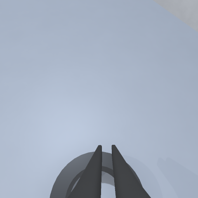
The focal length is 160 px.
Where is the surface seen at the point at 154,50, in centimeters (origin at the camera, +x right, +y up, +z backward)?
(13.5, 11.9, -38.7)

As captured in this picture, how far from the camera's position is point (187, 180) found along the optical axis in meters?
0.242

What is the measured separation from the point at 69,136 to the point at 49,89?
104mm

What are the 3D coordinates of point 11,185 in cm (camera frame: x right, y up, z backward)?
(-12.4, -12.3, -22.9)

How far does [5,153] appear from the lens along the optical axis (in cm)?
25.0

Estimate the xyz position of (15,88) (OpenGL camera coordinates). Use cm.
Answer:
(-16.2, 2.0, -31.2)

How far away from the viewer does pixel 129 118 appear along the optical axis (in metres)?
0.291

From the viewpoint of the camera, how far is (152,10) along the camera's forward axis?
47.5 centimetres

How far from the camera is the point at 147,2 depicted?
1.632 ft

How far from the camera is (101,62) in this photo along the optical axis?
0.358 metres

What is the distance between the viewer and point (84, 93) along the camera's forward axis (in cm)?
31.4

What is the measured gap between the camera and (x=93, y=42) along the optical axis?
15.37 inches

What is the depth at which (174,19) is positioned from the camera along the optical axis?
0.458 metres
